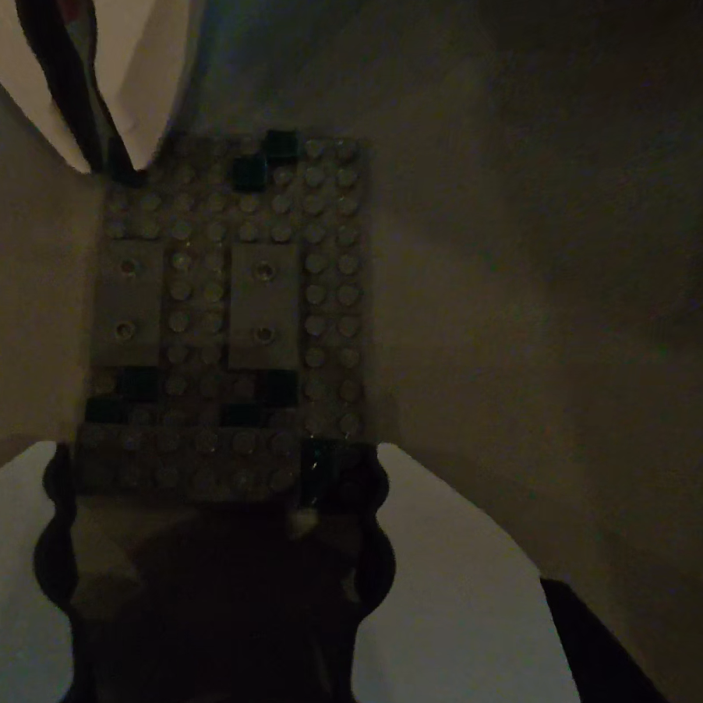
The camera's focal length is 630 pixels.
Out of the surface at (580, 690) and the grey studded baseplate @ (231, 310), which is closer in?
The surface at (580, 690)

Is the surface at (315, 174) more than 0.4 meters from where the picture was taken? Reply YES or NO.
NO

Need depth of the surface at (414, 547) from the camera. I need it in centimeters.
9.6 centimeters

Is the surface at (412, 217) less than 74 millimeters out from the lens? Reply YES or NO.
NO

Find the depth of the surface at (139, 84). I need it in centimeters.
14.4 centimeters

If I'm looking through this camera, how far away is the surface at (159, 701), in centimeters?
11.8 centimeters

